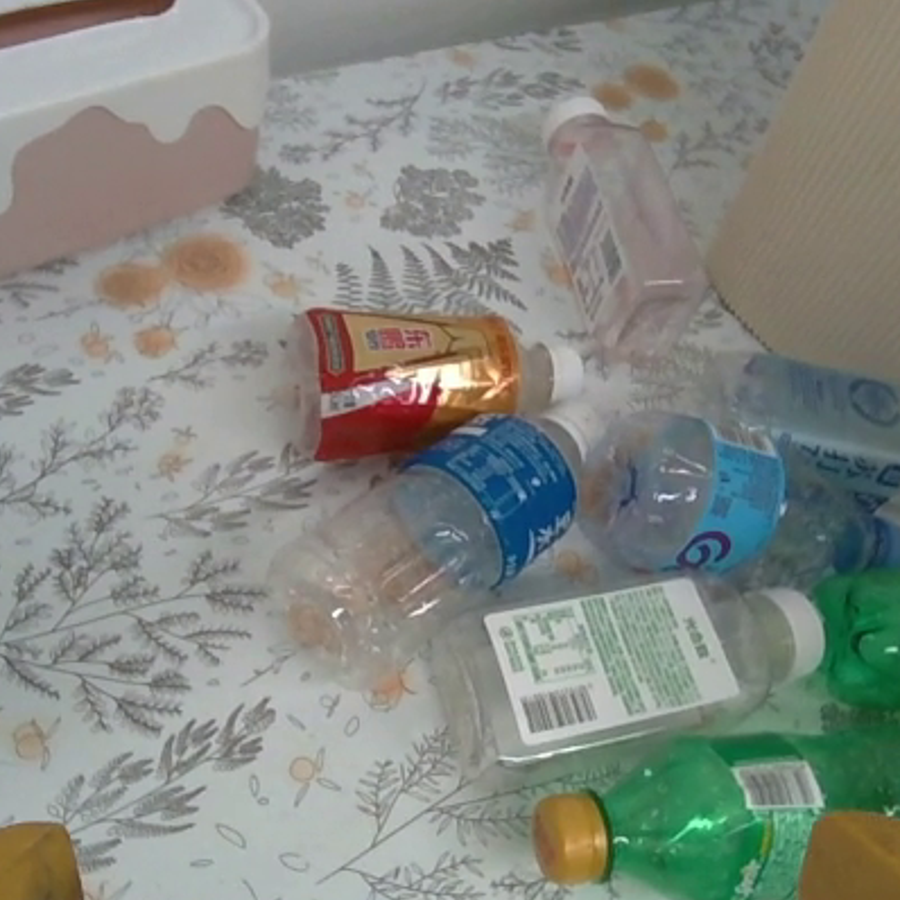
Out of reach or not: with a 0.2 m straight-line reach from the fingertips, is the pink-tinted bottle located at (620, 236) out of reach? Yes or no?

yes

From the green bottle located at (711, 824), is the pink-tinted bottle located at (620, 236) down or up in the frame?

up

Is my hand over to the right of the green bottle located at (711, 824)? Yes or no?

no

